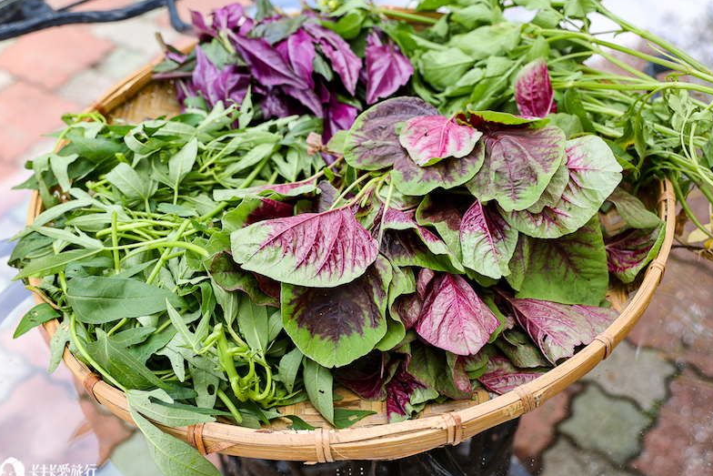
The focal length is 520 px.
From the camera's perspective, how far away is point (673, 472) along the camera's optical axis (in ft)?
1.90

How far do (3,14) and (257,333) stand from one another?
2.80 ft

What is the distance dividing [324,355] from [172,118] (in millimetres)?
449

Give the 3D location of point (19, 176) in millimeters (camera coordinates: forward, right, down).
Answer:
(886, -578, -106)

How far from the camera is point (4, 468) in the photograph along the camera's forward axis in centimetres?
59

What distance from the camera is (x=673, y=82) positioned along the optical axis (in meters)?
0.60

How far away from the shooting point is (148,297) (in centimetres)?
55

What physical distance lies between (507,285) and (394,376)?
0.18m

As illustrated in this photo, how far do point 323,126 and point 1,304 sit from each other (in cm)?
53

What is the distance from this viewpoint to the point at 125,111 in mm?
878

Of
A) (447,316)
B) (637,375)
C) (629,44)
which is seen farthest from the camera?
(629,44)

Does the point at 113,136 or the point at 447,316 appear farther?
the point at 113,136

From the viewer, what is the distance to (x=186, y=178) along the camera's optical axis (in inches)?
27.5

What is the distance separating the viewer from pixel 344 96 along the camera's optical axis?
0.84m

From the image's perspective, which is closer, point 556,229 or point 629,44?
point 556,229

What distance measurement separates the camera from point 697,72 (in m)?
0.62

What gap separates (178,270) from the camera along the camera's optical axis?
595 millimetres

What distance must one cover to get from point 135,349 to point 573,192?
1.64ft

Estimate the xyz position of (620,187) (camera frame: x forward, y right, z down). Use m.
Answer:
(0.72, 0.36, -0.07)

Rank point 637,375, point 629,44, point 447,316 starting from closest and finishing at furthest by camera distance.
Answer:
point 447,316, point 637,375, point 629,44

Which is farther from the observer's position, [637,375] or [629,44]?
[629,44]

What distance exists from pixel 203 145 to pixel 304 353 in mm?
349

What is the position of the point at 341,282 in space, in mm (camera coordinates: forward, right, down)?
(511, -15, 43)
